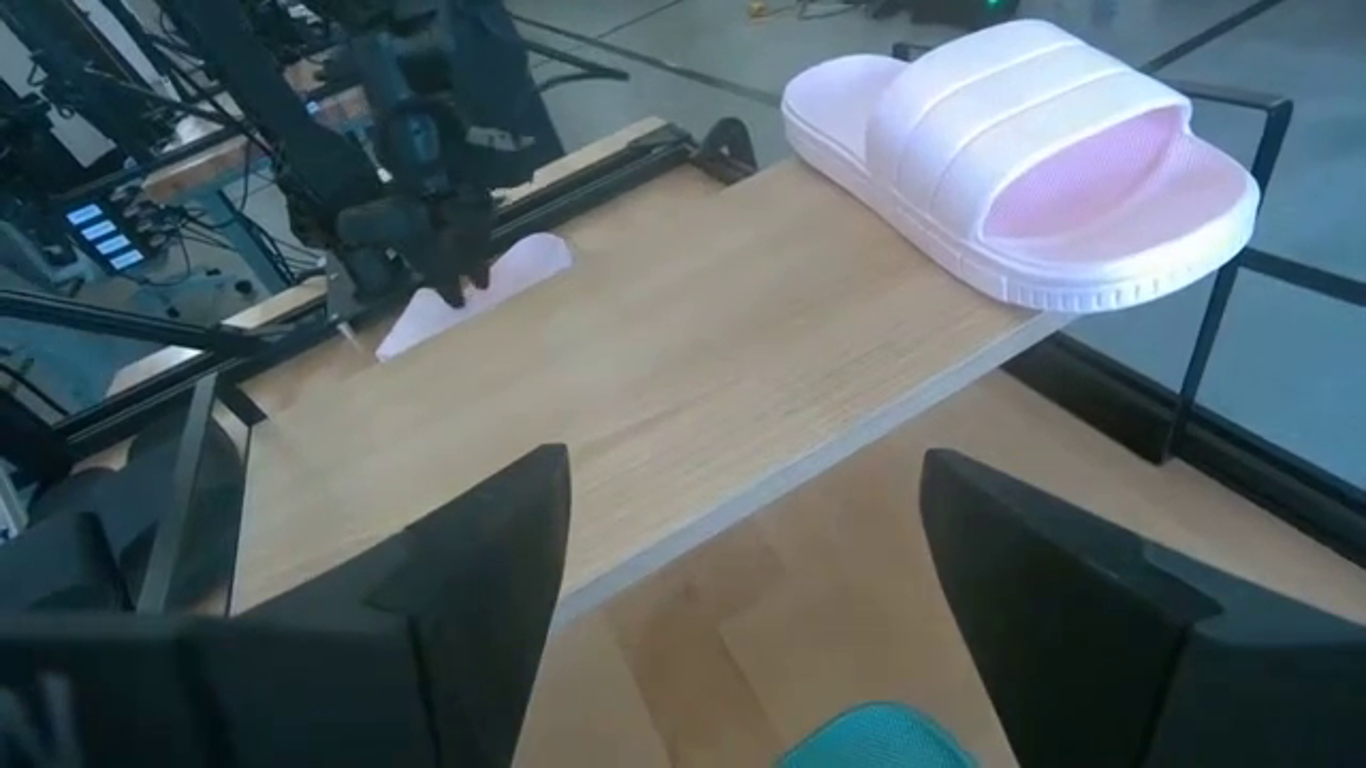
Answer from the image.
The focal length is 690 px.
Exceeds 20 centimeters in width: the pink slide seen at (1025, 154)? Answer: no
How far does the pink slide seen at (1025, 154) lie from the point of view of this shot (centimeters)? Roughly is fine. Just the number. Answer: 24
